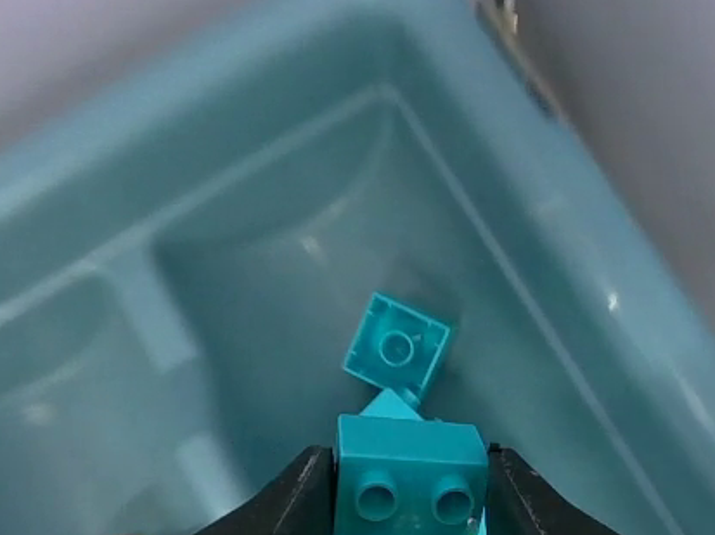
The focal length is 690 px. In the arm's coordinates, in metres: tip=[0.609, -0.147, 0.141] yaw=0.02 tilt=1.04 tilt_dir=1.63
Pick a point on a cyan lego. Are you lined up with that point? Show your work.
Cyan lego: at (411, 475)
Spot straight below the gripper: (408, 463)
Error right in the picture ~ 0.002 m
Error up in the picture ~ -0.003 m
Picture right, in the arm's axes = (cos(yaw), sin(yaw)) = (cos(0.02), sin(0.02)) = (1.000, 0.020)
Picture up, in the arm's axes = (-sin(yaw), cos(yaw)) = (-0.020, 1.000)
Move = error right * picture right + error up * picture up = 0.002 * (1.000, 0.020) + (-0.003) * (-0.020, 1.000) = (0.002, -0.003) m
Target = tip + move = (0.609, -0.147) + (0.002, -0.003) = (0.611, -0.150) m
Length of the move = sqrt(0.002**2 + (-0.003)**2) = 0.004 m
Lined up (within 0.02 m)? 0.004 < 0.02, so yes
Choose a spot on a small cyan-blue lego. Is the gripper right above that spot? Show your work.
Small cyan-blue lego: at (400, 343)
Spot straight below the gripper: (408, 463)
Error right in the picture ~ -0.010 m
Error up in the picture ~ 0.046 m
Picture right, in the arm's axes = (cos(yaw), sin(yaw)) = (cos(0.02), sin(0.02)) = (1.000, 0.020)
Picture up, in the arm's axes = (-sin(yaw), cos(yaw)) = (-0.020, 1.000)
Move = error right * picture right + error up * picture up = -0.010 * (1.000, 0.020) + 0.046 * (-0.020, 1.000) = (-0.011, 0.046) m
Target = tip + move = (0.609, -0.147) + (-0.011, 0.046) = (0.598, -0.101) m
Length of the move = sqrt((-0.011)**2 + 0.046**2) = 0.047 m
Lined up (within 0.02 m)? 0.047 >= 0.02, so no
